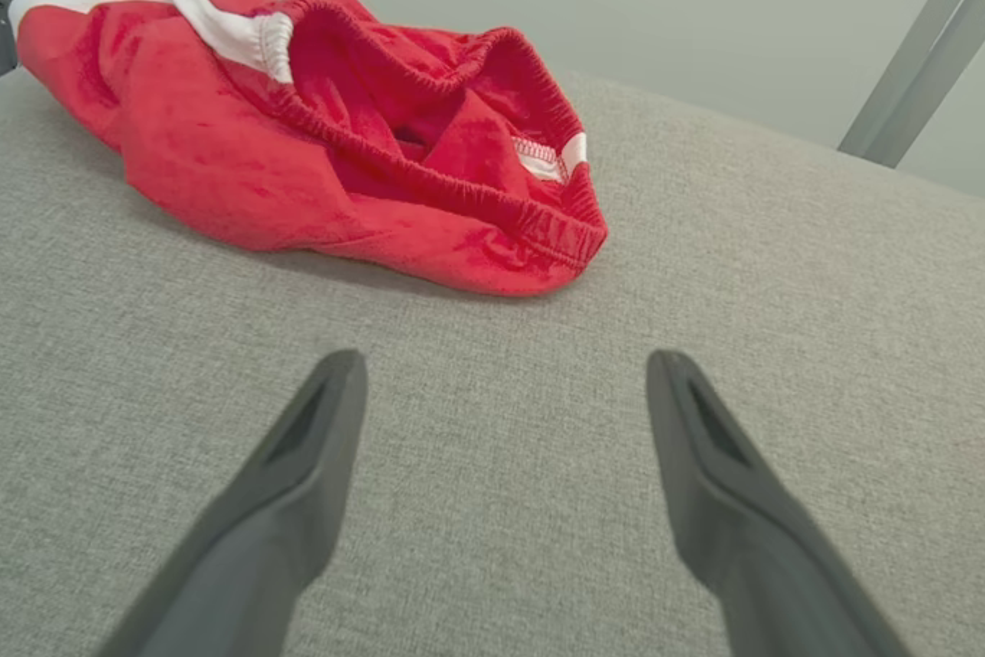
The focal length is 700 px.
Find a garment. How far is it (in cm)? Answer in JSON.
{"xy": [327, 131], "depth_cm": 25.8}
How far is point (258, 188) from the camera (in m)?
0.25
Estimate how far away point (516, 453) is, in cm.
22.7
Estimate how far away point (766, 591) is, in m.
0.07
